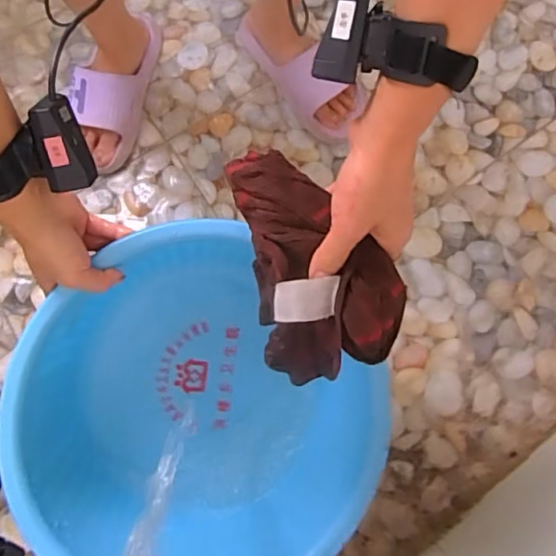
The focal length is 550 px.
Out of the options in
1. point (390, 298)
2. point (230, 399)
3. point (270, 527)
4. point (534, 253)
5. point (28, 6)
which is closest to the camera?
point (390, 298)

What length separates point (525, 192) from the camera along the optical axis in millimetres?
793

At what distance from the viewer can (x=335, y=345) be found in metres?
0.412

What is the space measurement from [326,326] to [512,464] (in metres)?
0.438

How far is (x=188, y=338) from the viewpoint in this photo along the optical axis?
0.673 meters

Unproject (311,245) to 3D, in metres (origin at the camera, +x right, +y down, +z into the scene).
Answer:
(0.025, -0.029, 0.406)

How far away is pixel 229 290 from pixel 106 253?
19.8 centimetres

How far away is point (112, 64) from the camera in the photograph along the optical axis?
737 millimetres

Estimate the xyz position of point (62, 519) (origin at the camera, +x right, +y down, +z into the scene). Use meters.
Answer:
(-0.193, 0.205, 0.551)

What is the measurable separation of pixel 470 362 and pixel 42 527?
20.05 inches

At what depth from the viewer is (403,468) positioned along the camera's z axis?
72.0 centimetres

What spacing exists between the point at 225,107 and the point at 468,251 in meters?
0.418

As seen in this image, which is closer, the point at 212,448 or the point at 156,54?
the point at 212,448

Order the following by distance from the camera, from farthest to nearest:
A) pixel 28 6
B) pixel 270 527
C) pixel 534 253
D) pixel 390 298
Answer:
1. pixel 28 6
2. pixel 534 253
3. pixel 270 527
4. pixel 390 298

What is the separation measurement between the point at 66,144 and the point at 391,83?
237 mm

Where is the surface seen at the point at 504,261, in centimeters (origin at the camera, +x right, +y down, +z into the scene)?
(31.5, -3.2, 77.2)

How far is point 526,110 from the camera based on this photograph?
82.4 centimetres

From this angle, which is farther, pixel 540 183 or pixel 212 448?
pixel 540 183

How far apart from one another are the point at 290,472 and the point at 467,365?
0.261 m

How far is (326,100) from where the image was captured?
787 millimetres

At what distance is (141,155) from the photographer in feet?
2.640

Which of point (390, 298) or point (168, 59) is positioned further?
point (168, 59)

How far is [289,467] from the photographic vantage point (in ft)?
2.224
